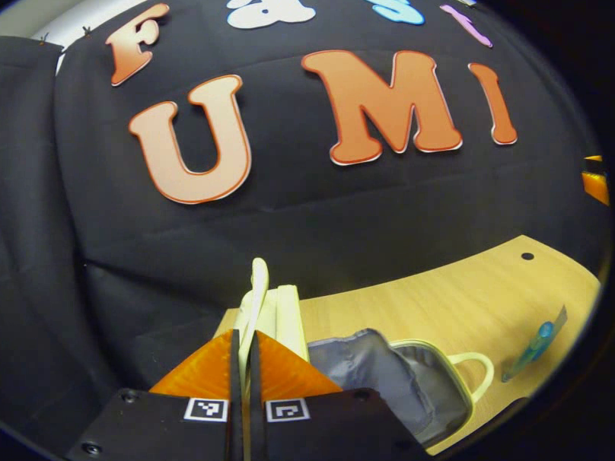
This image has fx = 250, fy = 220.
depth reading for the point at (182,354) (centimeters) = 57.5
depth reading for the point at (355,232) (centimeters) = 57.0
depth reading for the point at (225,175) (centimeters) = 49.6
